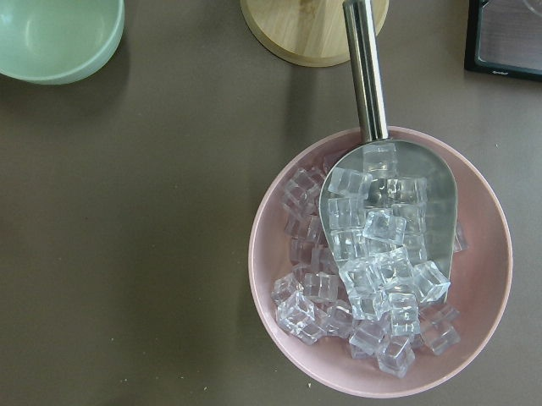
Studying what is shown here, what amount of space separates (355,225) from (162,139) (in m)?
0.20

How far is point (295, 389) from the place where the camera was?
37.5 centimetres

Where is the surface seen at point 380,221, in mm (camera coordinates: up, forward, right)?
(-14, 291, 81)

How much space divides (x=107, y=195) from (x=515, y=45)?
437mm

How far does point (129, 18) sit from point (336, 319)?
0.34 meters

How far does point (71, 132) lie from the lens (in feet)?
1.22

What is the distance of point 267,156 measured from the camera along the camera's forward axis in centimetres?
38.6

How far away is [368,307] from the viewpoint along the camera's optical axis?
0.30 metres

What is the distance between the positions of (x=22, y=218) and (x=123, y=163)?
0.10 meters

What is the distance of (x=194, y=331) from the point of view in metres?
0.37

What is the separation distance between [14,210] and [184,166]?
0.16 m

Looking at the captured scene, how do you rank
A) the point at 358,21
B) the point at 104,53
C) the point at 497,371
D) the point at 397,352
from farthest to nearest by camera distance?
the point at 497,371 → the point at 104,53 → the point at 397,352 → the point at 358,21

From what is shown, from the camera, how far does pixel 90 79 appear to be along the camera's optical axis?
1.235 ft

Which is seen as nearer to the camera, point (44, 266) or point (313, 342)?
point (313, 342)

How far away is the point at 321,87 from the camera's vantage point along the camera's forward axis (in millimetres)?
394

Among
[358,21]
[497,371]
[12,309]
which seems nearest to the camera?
[358,21]

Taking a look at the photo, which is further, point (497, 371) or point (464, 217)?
point (497, 371)

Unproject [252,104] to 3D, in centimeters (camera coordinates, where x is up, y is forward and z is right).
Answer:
(9.6, 38.8, -1.9)

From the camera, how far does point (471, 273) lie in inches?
13.03

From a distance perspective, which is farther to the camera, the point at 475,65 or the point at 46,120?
the point at 475,65

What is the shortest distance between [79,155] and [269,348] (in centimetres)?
25.8

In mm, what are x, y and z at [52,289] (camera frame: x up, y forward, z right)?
(-82, 363, -204)

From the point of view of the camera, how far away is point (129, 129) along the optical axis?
0.38 m
